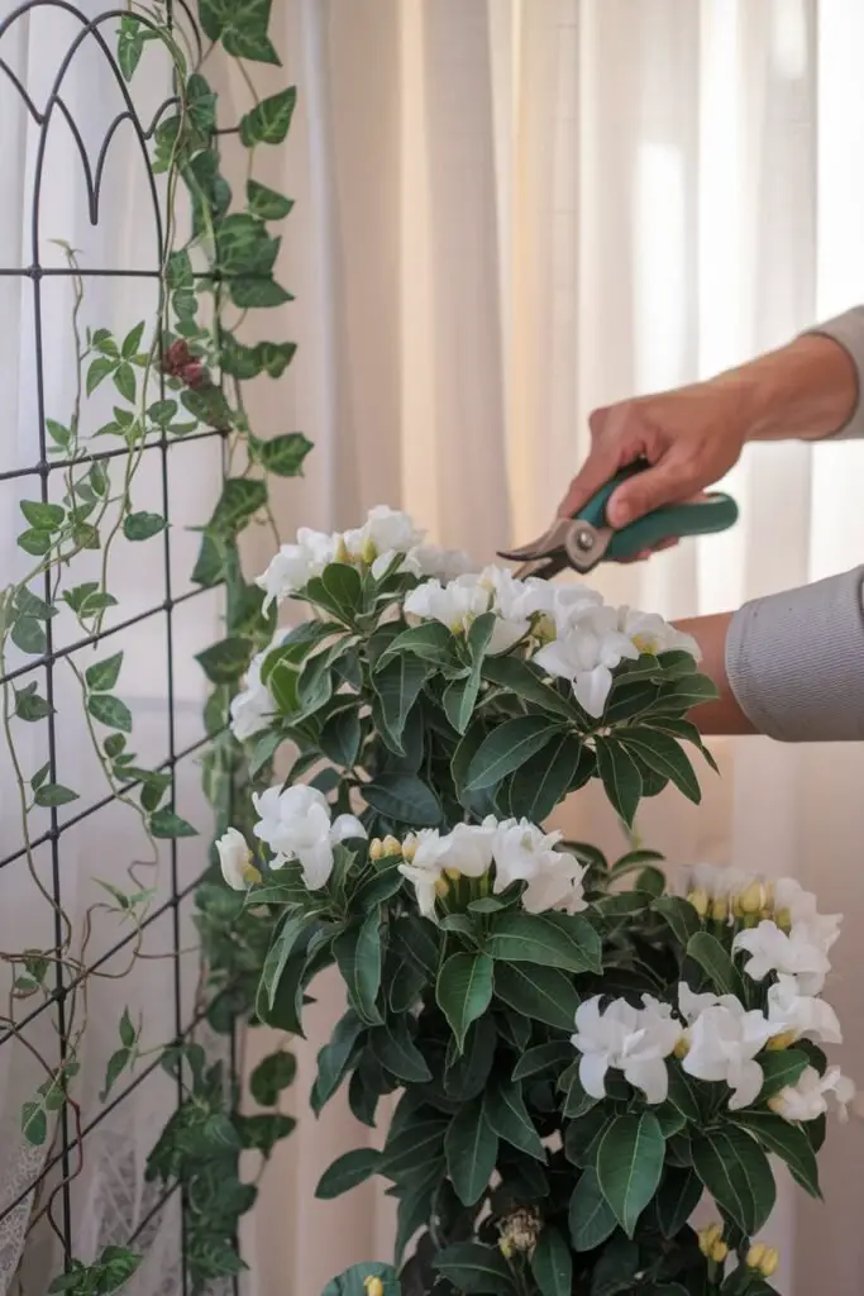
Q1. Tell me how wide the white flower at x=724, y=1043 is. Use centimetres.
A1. Best guess: 6 centimeters.

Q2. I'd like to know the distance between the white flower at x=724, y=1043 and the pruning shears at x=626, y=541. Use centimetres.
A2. 43 centimeters

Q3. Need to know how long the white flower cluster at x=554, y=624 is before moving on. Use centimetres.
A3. Estimated 19 centimeters.

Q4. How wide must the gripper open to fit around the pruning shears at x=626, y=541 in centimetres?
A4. Around 6 centimeters, I'd say.

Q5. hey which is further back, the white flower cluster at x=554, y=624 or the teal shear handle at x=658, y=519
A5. The teal shear handle lies farther out.

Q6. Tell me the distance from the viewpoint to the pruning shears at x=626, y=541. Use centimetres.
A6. Looks like 154 centimeters.

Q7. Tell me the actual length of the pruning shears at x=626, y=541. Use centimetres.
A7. I'd guess 18 centimeters.

